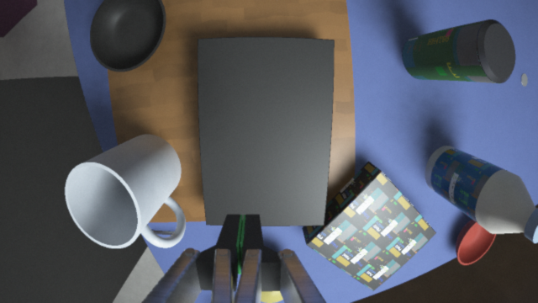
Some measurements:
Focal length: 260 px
> left/right distance from the fingertips to the box near (369, 229)
Reply in plain English.
Roughly 13.6 cm to the right for the box near (369, 229).
> How does the arm need to move the fingertips, in the gripper frame, to reach the bowl near (127, 33)? Reply in plain English.
You'd move 14.3 cm to the left, 15.2 cm up and 14.6 cm forward.
> What is the Euclidean distance from the gripper fingertips to the hex key? Reply in plain English.
About 21.2 cm from the hex key.
> How far is the box near (369, 229) beyond where the jaws currently end, along the gripper axis? Reply in plain English.
Approx. 10.8 cm.
> Quick check: the mug or the bottle, which is closer to the claw? Reply in plain English.
Should be the mug.
> depth of the bowl near (472, 242)
Reply in plain English.
That's 33.6 cm.
> What is the Euclidean distance from the gripper fingertips to the can? Reply in plain English.
21.3 cm in a straight line.
